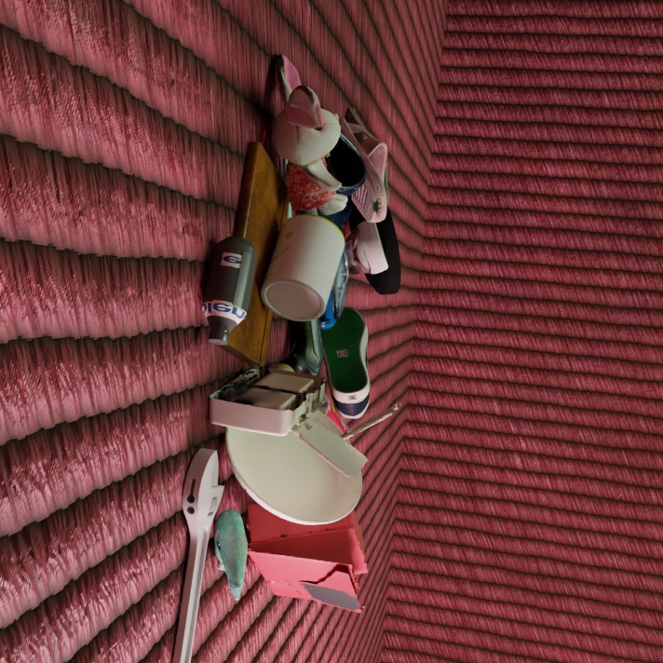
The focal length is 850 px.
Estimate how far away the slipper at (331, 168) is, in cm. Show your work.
Edges: (341, 121), (309, 212)
Physical span across the line of sight ≈ 13.5 cm
Apparent span = √((341 - 309)² + (212 - 121)²) = 96 px
Depth = focal length · physical span / apparent span = 850 · 13.5 / 96 = 119.5 cm
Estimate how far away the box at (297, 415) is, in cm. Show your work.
Edges: (209, 399), (366, 459)
Physical span across the line of sight ≈ 18.8 cm
Apparent span = √((366 - 209)² + (459 - 399)²) = 168 px
Depth = focal length · physical span / apparent span = 850 · 18.8 / 168 = 95.1 cm
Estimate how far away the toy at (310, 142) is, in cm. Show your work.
Edges: (294, 66), (294, 210)
Physical span across the line of sight ≈ 17.3 cm
Apparent span = 210 - 66 = 144 px
Depth = focal length · physical span / apparent span = 850 · 17.3 / 144 = 102.1 cm
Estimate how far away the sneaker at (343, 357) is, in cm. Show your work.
Edges: (345, 307), (350, 420)
Physical span across the line of sight ≈ 18.8 cm
Apparent span = √((350 - 345)² + (420 - 307)²) = 113 px
Depth = focal length · physical span / apparent span = 850 · 18.8 / 113 = 141.4 cm
